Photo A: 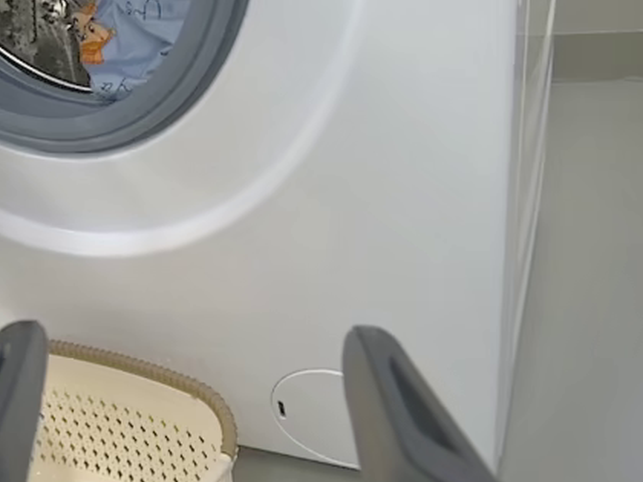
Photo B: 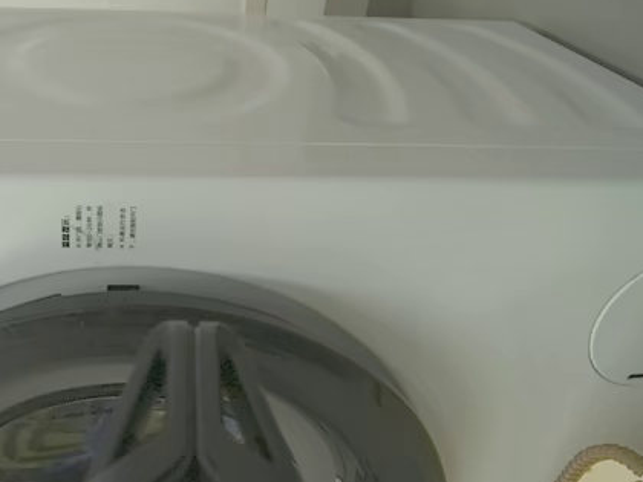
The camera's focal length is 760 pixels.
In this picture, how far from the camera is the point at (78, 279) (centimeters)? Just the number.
43.6

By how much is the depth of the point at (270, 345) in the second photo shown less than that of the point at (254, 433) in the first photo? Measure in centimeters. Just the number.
15.5

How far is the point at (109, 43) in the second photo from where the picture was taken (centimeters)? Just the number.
61.3

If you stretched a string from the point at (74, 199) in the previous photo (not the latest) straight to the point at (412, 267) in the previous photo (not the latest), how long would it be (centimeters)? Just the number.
24.6

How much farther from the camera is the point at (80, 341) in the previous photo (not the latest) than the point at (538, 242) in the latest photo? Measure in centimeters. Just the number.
9.1

